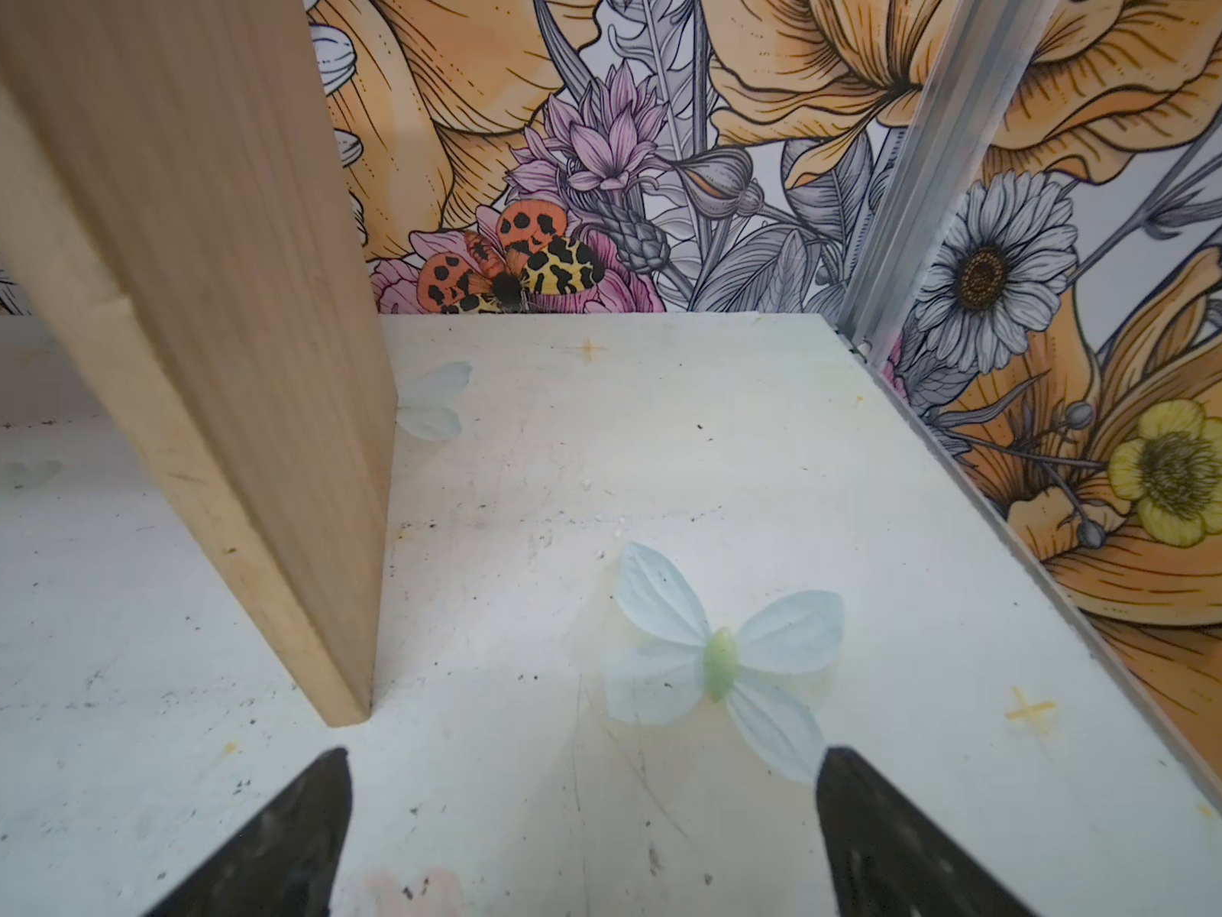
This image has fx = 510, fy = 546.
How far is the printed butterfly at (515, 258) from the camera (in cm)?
41.9
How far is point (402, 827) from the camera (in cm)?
17.0
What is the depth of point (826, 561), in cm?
25.5
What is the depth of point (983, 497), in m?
0.36
